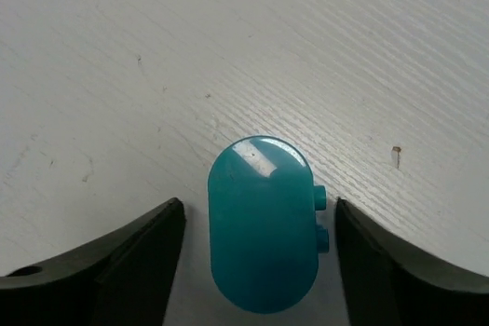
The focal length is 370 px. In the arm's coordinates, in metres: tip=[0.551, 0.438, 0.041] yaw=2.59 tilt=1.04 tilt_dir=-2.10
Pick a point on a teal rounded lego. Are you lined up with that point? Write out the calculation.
Teal rounded lego: at (268, 238)
Going straight down, the gripper lands at: (258, 208)
Offset right in the picture ≈ 0.005 m
Offset up in the picture ≈ -0.011 m
Picture right, in the arm's axes = (cos(yaw), sin(yaw)) = (cos(2.59), sin(2.59)) = (-0.852, 0.524)
Picture up, in the arm's axes = (-sin(yaw), cos(yaw)) = (-0.524, -0.852)
Move = offset right × picture right + offset up × picture up = 0.005 × (-0.852, 0.524) + (-0.011) × (-0.524, -0.852) = (0.002, 0.012) m
Target = tip + move = (0.551, 0.438) + (0.002, 0.012) = (0.553, 0.450) m
Distance to move = √(0.002² + 0.012²) = 0.012 m
Lined up (within 0.02 m)? 0.012 < 0.02, so yes
